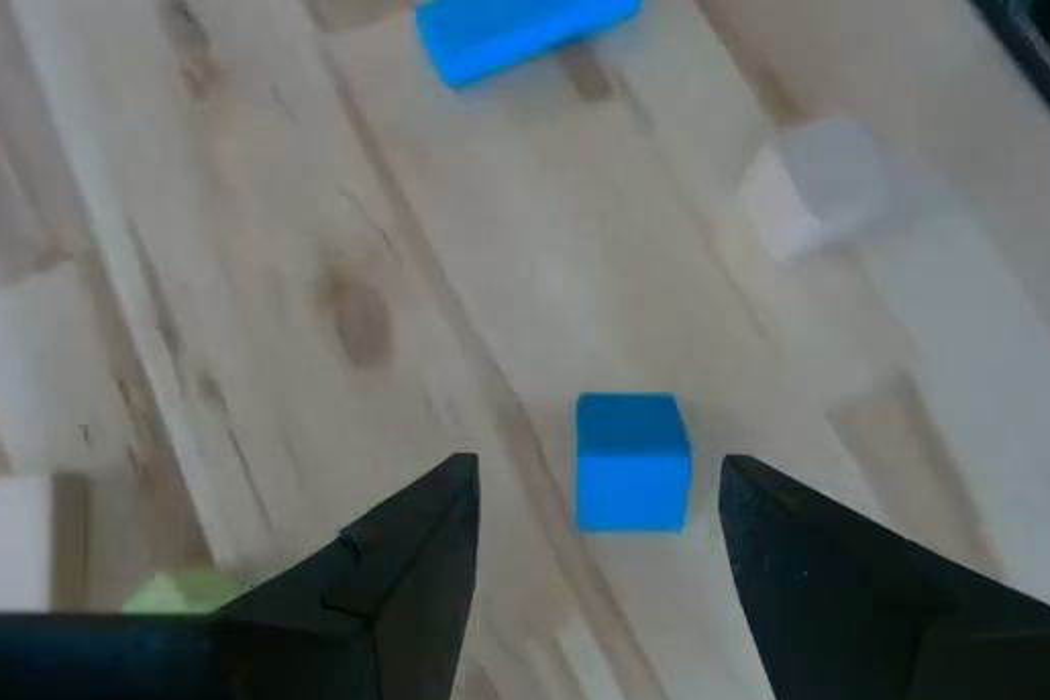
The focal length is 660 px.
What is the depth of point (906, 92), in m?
0.238
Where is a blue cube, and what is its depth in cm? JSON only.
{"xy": [631, 460], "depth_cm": 17.9}
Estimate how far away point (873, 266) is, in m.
0.222
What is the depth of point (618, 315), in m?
0.215
